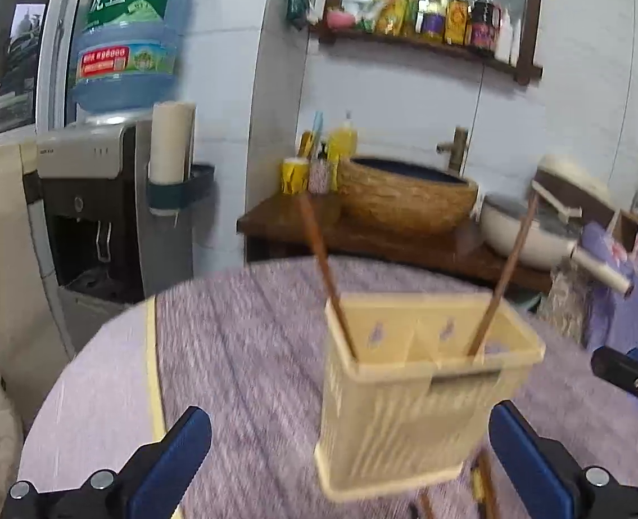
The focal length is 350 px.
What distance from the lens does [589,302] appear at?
2.133 feet

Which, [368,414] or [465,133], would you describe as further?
[465,133]

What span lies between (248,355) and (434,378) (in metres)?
0.26

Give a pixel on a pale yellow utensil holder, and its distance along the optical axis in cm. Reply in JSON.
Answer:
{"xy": [404, 412], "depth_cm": 18.2}

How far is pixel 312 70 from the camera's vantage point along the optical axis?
1.06m

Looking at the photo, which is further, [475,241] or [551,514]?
[475,241]

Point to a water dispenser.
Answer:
[111,200]

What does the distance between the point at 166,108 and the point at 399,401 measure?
0.65 metres

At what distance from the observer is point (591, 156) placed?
92.9cm

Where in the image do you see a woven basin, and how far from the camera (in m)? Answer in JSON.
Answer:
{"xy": [407, 200], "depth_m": 0.747}

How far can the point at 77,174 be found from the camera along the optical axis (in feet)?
1.95

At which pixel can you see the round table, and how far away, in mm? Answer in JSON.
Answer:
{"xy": [246, 356], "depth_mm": 379}

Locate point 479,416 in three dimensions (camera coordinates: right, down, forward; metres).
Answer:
(0.113, 0.108, 0.205)

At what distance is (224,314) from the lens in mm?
451

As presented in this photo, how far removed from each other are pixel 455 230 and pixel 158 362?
826 mm

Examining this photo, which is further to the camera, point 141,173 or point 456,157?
point 456,157

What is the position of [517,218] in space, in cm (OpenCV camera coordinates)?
(44.9, -10.7, 69.2)

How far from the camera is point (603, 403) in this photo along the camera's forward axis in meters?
0.33

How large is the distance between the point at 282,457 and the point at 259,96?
79.5 centimetres

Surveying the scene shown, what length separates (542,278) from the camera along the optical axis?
709 millimetres

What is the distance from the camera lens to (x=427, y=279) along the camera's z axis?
0.61 m
